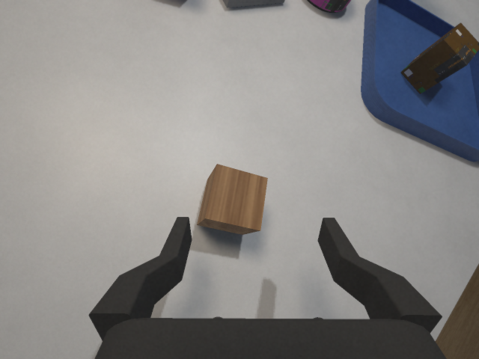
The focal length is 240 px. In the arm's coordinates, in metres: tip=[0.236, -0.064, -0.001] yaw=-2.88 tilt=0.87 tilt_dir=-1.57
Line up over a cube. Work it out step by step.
Cube: at (233, 200)
Spot straight below the gripper: (229, 236)
Error right in the picture: about -0.009 m
Error up in the picture: about 0.022 m
Picture right, in the arm's axes = (cos(yaw), sin(yaw)) = (cos(-2.88), sin(-2.88)) = (-0.966, -0.259)
Picture up, in the arm's axes = (-sin(yaw), cos(yaw)) = (0.259, -0.966)
Move = error right * picture right + error up * picture up = -0.009 * (-0.966, -0.259) + 0.022 * (0.259, -0.966) = (0.014, -0.019) m
Target = tip + move = (0.236, -0.064) + (0.014, -0.019) = (0.250, -0.083) m
Distance to move = sqrt(0.014^2 + (-0.019)^2) = 0.024 m
Lined up before moving (within 0.02 m)? 0.024 >= 0.02, so no
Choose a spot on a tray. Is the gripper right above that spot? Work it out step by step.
Tray: at (429, 106)
Spot straight below the gripper: (229, 236)
Error right in the picture: about 0.291 m
Error up in the picture: about 0.189 m
Picture right, in the arm's axes = (cos(yaw), sin(yaw)) = (cos(-2.88), sin(-2.88)) = (-0.966, -0.259)
Picture up, in the arm's axes = (-sin(yaw), cos(yaw)) = (0.259, -0.966)
Move = error right * picture right + error up * picture up = 0.291 * (-0.966, -0.259) + 0.189 * (0.259, -0.966) = (-0.232, -0.258) m
Target = tip + move = (0.236, -0.064) + (-0.232, -0.258) = (0.004, -0.322) m
Distance to move = sqrt((-0.232)^2 + (-0.258)^2) = 0.347 m
Lined up (within 0.02 m)? 0.347 >= 0.02, so no
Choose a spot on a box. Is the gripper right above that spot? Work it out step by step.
Box: at (441, 59)
Spot straight below the gripper: (229, 236)
Error right in the picture: about 0.262 m
Error up in the picture: about 0.223 m
Picture right, in the arm's axes = (cos(yaw), sin(yaw)) = (cos(-2.88), sin(-2.88)) = (-0.966, -0.259)
Picture up, in the arm's axes = (-sin(yaw), cos(yaw)) = (0.259, -0.966)
Move = error right * picture right + error up * picture up = 0.262 * (-0.966, -0.259) + 0.223 * (0.259, -0.966) = (-0.195, -0.283) m
Target = tip + move = (0.236, -0.064) + (-0.195, -0.283) = (0.041, -0.347) m
Distance to move = sqrt((-0.195)^2 + (-0.283)^2) = 0.344 m
Lined up (within 0.02 m)? 0.344 >= 0.02, so no
